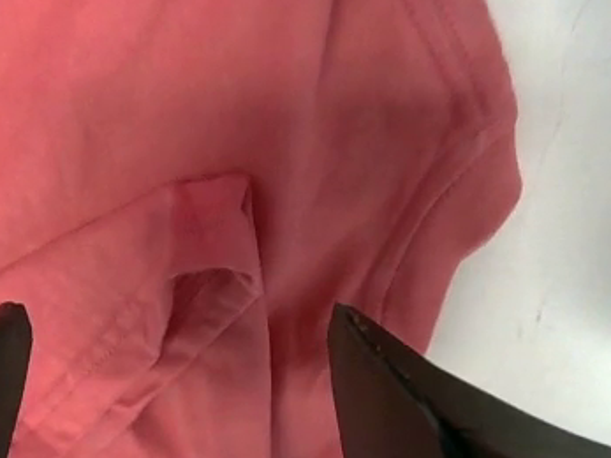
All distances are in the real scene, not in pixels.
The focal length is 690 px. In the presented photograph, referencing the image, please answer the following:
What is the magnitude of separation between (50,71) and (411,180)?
11.6cm

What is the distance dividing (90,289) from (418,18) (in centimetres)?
13.7

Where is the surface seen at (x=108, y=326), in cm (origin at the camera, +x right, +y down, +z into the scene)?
(-7.1, 3.5, 24.1)

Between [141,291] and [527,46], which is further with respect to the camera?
[141,291]

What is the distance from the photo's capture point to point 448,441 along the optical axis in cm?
8.2

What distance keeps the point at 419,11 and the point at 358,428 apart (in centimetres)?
12.4

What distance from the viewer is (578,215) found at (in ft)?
0.741

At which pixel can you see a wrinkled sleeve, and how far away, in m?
(206, 286), 0.226 m

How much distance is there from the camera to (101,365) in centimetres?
24.6

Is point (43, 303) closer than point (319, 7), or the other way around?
point (319, 7)

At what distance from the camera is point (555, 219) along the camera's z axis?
226mm

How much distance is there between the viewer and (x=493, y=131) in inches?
8.41

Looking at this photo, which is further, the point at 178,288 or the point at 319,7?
the point at 178,288

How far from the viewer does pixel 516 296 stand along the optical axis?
23.8cm

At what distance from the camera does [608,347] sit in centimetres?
24.5

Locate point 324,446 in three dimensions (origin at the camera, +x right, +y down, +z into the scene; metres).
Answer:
(0.007, 0.082, 0.263)

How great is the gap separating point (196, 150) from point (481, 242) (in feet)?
0.309

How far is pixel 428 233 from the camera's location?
225 millimetres
